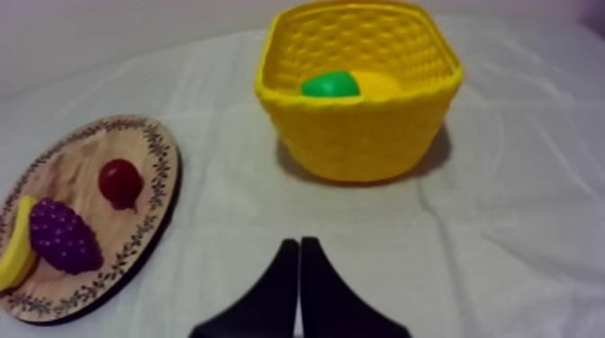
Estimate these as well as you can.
Which is farther out, the point at (x=596, y=138) or the round wooden board seen at (x=80, y=162)?
Answer: The round wooden board seen at (x=80, y=162).
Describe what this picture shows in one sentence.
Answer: A dark gripper points at a surface covered with pale cloth, where a yellow basket holds a green object and a round wooden board with a patterned rim holds a banana, purple grapes and a round red item.
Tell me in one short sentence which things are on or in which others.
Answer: The banana, grapes and round red item are on the wooden board, and a green object is in the yellow basket.
depth of the yellow basket seen at (x=360, y=135)
No need to be exact.
Answer: 11 inches.
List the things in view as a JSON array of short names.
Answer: ["yellow basket", "green object", "round wooden board", "banana", "purple grapes", "round red item", "pale cloth", "black gripper"]
Report the depth value at the point at (x=420, y=164). No need to be exact.
Answer: 13 inches.
